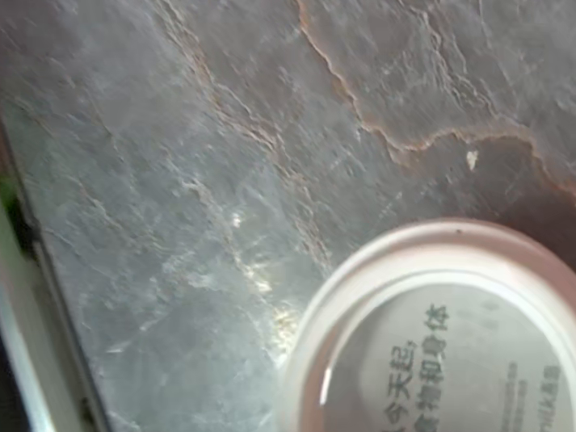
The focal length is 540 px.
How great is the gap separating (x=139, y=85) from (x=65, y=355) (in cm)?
9.5

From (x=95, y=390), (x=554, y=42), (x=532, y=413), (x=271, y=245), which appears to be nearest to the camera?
(x=532, y=413)

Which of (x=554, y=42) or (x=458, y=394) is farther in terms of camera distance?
(x=554, y=42)

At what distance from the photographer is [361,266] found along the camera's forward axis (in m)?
0.115

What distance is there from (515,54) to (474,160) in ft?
0.124

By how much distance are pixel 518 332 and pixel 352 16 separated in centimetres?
13.2

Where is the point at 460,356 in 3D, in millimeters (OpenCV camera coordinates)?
(35, 27, 107)

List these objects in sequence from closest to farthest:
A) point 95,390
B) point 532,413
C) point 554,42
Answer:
point 532,413 → point 554,42 → point 95,390

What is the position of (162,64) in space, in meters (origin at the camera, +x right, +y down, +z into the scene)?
(-0.042, -0.053, 0.223)

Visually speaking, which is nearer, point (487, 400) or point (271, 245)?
point (487, 400)

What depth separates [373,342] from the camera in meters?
0.112

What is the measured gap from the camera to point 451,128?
0.180m

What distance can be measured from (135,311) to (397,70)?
0.122 metres

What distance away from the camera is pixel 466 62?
0.179 m

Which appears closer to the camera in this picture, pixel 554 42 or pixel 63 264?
pixel 554 42

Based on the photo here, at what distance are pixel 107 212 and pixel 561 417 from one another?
0.175 meters

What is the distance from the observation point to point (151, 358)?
214 mm

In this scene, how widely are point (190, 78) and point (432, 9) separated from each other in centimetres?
9.2

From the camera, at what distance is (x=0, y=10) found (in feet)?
0.826

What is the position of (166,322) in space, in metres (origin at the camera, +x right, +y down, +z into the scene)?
(-0.038, 0.034, 0.214)

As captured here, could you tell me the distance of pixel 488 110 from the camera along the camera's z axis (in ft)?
0.575

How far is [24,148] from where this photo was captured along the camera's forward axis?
0.791 ft

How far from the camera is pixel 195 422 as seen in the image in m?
0.206
